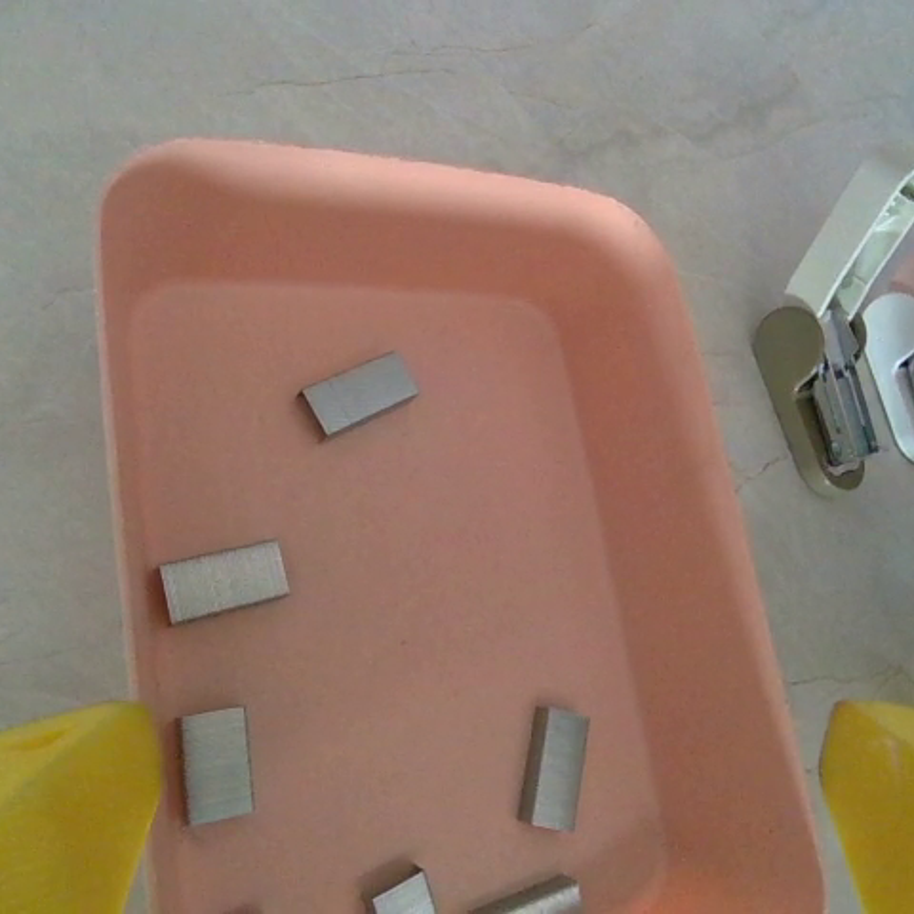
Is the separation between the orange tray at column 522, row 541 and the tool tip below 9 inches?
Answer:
yes
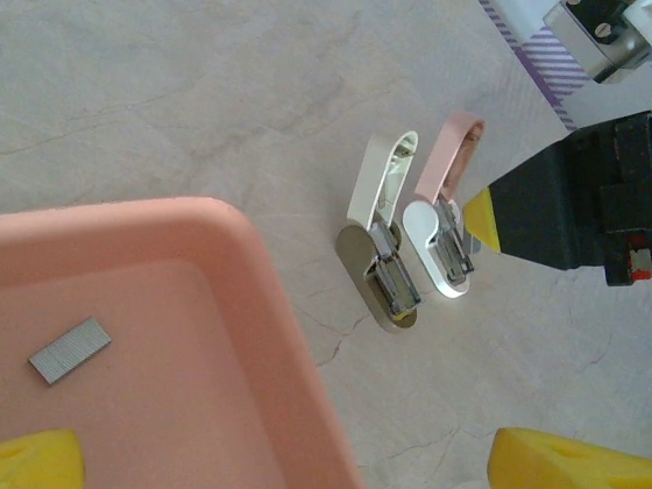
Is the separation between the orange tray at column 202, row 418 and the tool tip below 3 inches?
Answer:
no
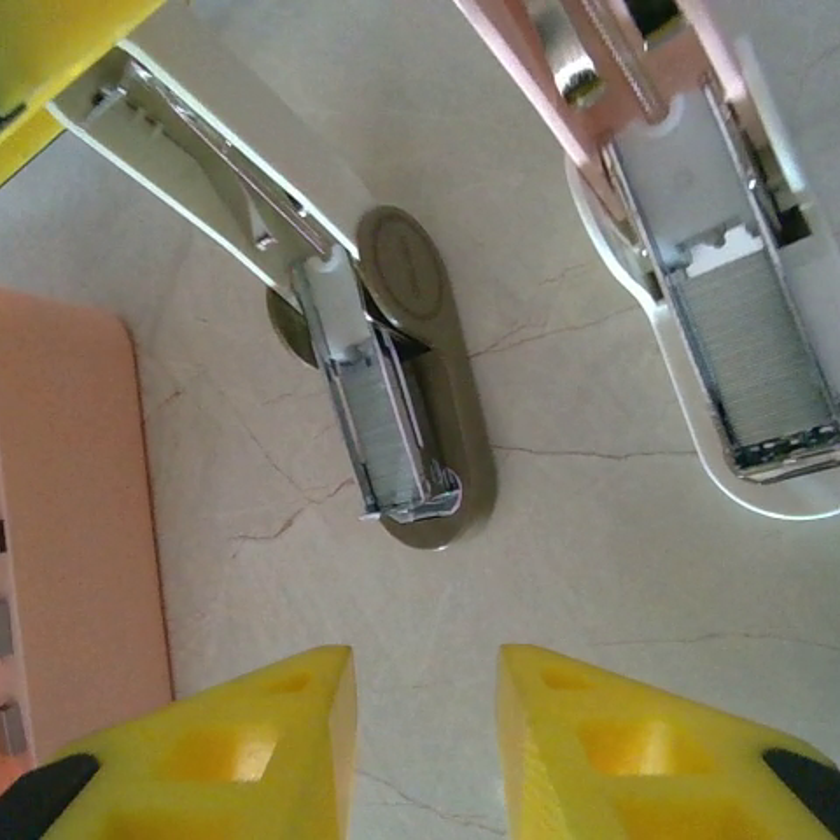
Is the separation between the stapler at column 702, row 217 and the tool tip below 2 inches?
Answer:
no
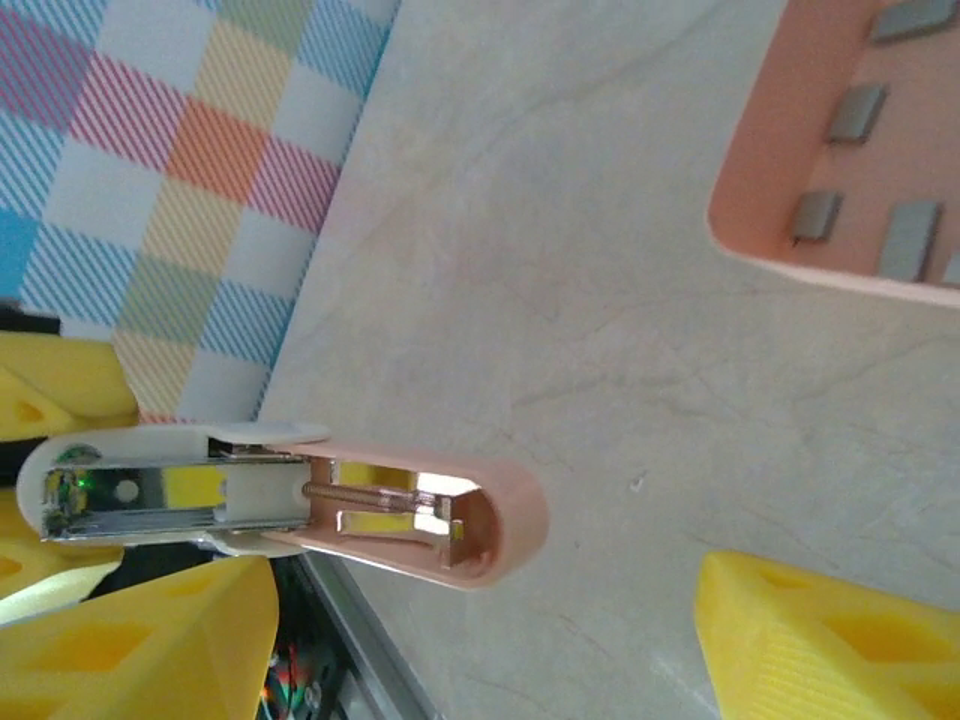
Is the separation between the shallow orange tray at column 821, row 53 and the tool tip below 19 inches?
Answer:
yes
